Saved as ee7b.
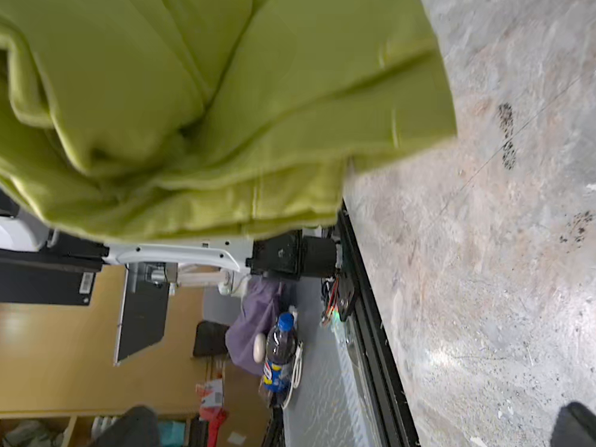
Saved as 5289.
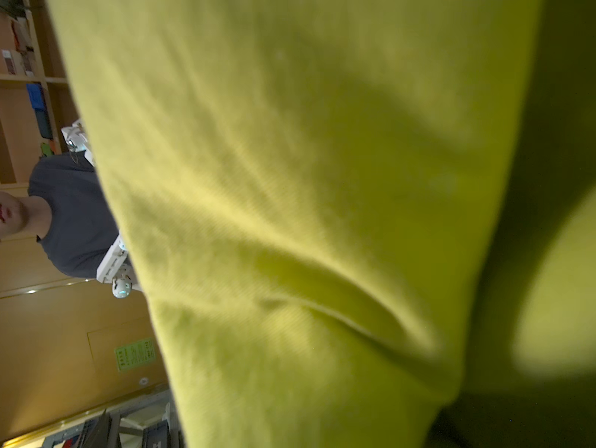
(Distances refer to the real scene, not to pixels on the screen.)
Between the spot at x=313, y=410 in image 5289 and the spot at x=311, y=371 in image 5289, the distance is 0.3 inches.
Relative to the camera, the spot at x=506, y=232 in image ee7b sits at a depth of 11.6 inches.
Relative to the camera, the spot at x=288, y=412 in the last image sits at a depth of 2.3 inches.
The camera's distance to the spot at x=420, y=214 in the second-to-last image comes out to 16.7 inches.
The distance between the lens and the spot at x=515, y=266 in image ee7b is 11.2 inches.
